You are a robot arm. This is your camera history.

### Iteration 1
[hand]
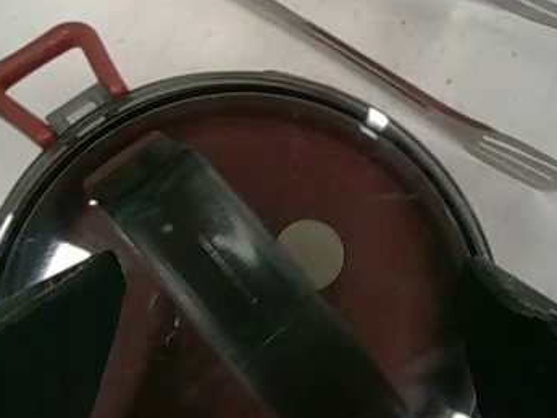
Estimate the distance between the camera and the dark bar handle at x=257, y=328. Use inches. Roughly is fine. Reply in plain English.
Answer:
From the viewpoint of this photo, the dark bar handle at x=257, y=328 is 5 inches away.
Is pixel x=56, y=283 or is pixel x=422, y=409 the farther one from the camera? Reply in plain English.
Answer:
In terms of distance to the camera, between pixel x=56, y=283 and pixel x=422, y=409 the larger belongs to pixel x=422, y=409.
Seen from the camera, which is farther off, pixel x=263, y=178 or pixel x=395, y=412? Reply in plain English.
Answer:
Comparing how far pixel x=263, y=178 and pixel x=395, y=412 are from the camera, the farther is pixel x=263, y=178.
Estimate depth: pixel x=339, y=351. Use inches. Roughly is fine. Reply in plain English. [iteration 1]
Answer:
Looking through the camera, pixel x=339, y=351 is about 5 inches away.
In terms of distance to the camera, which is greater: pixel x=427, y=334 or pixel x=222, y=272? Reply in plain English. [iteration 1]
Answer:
Measured from the camera, the farther of pixel x=427, y=334 and pixel x=222, y=272 is pixel x=427, y=334.

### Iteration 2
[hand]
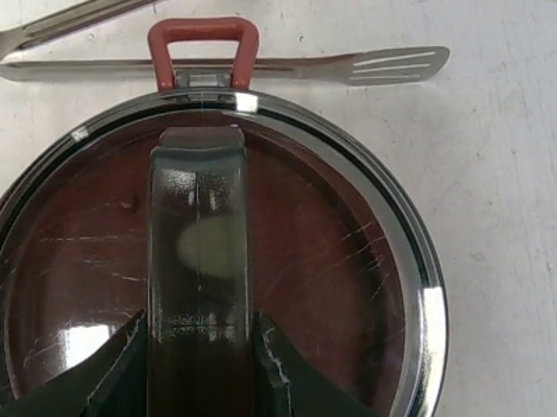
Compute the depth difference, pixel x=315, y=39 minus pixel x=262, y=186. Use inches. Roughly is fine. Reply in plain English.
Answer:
The additional distance from the camera to pixel x=315, y=39, beyond pixel x=262, y=186, is 7 inches.
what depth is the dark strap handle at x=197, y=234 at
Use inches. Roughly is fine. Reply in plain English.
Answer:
Along the camera's viewing axis, the dark strap handle at x=197, y=234 is 5 inches out.
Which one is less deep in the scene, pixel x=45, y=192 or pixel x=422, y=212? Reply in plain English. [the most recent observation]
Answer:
In the comparison between pixel x=45, y=192 and pixel x=422, y=212, the closer to the camera is pixel x=45, y=192.

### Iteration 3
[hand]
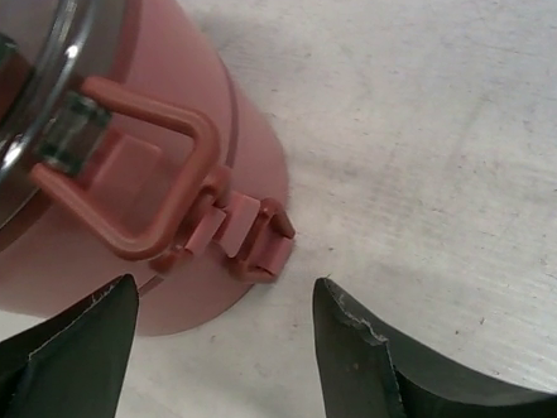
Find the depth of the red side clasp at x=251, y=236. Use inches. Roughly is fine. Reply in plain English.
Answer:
The red side clasp at x=251, y=236 appears at a camera distance of 8 inches.
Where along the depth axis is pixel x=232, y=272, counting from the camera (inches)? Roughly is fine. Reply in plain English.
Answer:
The image puts pixel x=232, y=272 at a depth of 8 inches.
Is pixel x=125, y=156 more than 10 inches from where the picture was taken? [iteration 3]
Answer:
no
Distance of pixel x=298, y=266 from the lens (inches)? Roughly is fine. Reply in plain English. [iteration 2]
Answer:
The depth of pixel x=298, y=266 is 7 inches.
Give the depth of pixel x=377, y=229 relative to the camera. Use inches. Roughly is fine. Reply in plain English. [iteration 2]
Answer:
From where the picture was taken, pixel x=377, y=229 is about 7 inches away.
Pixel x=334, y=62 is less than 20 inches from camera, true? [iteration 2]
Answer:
yes
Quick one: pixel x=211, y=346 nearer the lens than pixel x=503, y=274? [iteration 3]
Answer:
no
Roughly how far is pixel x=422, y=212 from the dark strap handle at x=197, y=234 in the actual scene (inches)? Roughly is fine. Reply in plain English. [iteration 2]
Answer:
Measured point to point, pixel x=422, y=212 and the dark strap handle at x=197, y=234 are 9 inches apart.
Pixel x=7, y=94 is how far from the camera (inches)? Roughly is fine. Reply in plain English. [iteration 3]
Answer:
From the look of it, pixel x=7, y=94 is 4 inches from the camera.
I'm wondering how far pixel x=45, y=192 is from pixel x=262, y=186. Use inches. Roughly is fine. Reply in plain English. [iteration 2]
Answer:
Taking depth into account, pixel x=262, y=186 and pixel x=45, y=192 are 3 inches apart.
